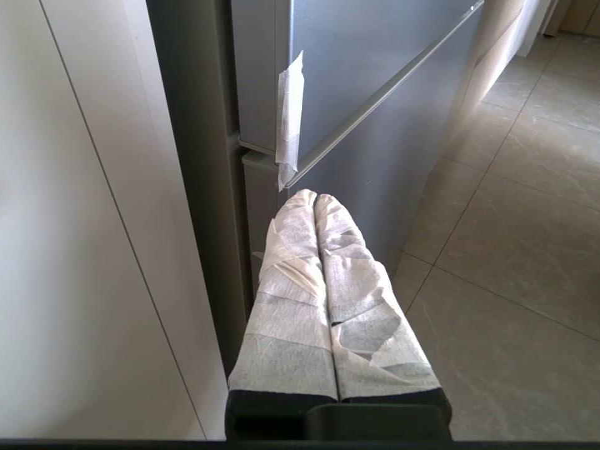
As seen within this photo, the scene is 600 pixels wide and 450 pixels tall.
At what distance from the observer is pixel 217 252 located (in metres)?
0.418

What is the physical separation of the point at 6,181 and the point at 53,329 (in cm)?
12.1

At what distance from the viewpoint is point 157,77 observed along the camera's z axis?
27.1cm

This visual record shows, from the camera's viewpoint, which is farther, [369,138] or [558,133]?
[558,133]

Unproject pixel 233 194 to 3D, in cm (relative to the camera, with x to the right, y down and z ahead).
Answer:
(-6.0, -2.8, 36.4)

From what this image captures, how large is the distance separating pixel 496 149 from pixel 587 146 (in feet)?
1.223

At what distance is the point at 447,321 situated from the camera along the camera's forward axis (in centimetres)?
116.0

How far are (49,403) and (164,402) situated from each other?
0.182 meters

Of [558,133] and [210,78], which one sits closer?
[210,78]

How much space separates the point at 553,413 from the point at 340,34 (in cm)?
105.3

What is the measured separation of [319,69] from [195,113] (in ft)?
0.336

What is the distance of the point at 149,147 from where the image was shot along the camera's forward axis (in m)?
0.292

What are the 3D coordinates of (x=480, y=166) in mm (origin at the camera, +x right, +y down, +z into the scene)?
(706, -230, 1654)

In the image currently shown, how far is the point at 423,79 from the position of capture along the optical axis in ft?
1.989

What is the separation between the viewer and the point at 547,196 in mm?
1525

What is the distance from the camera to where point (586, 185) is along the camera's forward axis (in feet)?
5.147

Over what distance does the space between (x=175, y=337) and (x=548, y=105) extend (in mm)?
2121

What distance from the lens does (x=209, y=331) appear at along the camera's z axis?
49.1 centimetres

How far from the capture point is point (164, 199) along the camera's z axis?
32.8 centimetres

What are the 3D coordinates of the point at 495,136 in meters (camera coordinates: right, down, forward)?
(0.828, -0.377, 1.794)

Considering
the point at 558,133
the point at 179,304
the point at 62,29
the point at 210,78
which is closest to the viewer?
the point at 62,29

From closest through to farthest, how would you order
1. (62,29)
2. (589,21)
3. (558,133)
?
(62,29) < (558,133) < (589,21)

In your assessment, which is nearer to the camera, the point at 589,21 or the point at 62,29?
the point at 62,29
